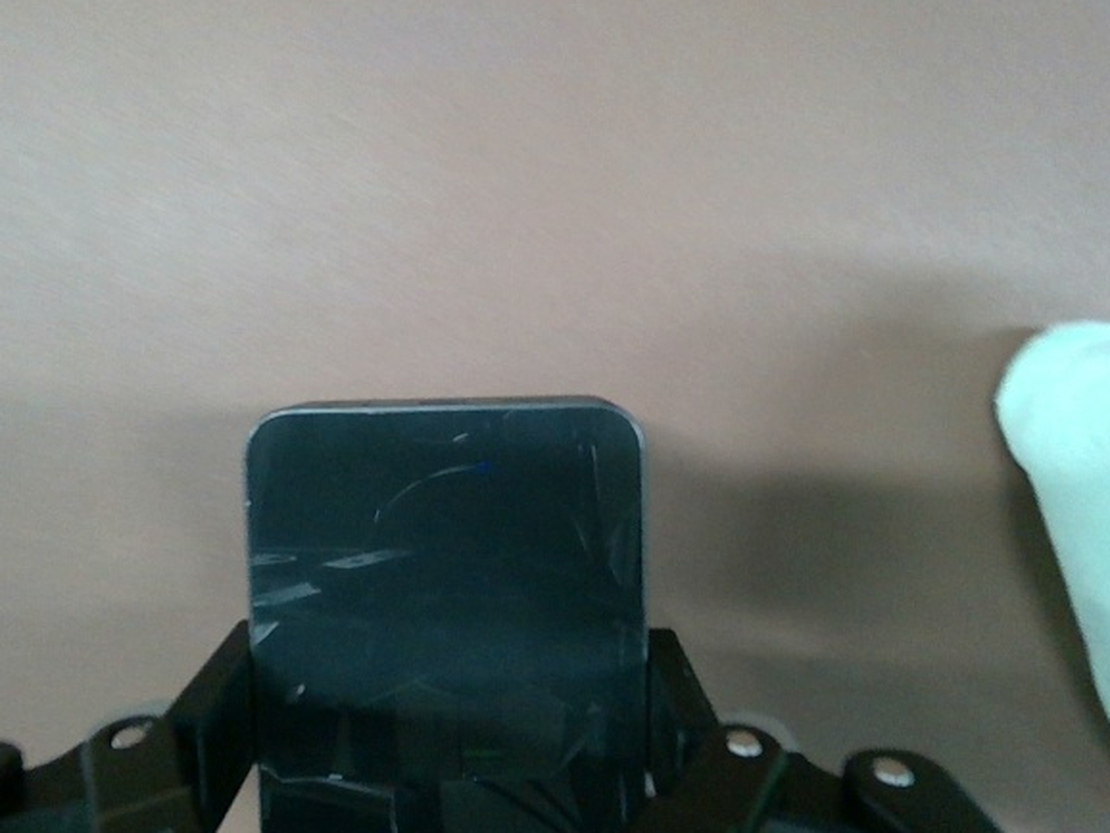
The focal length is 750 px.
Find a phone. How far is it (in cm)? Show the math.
Position in the image: (444, 553)
Opposite edges: (252, 626), (643, 617)
Apparent size = √((643 - 252)² + (626 - 617)²) = 391 px
Physical size ≈ 7.2 cm
Depth = focal length × physical size / apparent size = 750 × 7.2 / 391 = 13.8 cm
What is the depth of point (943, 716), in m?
0.18
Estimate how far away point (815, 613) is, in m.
0.17
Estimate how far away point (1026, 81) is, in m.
0.17
